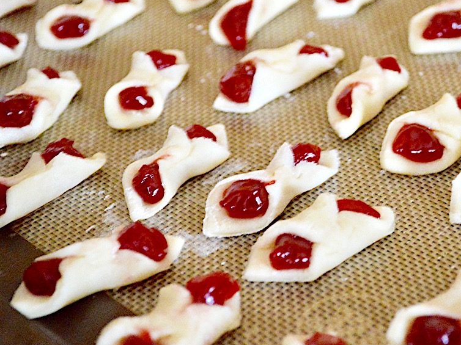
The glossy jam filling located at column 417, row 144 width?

1.9 centimetres

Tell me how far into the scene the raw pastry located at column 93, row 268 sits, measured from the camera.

35.1 centimetres

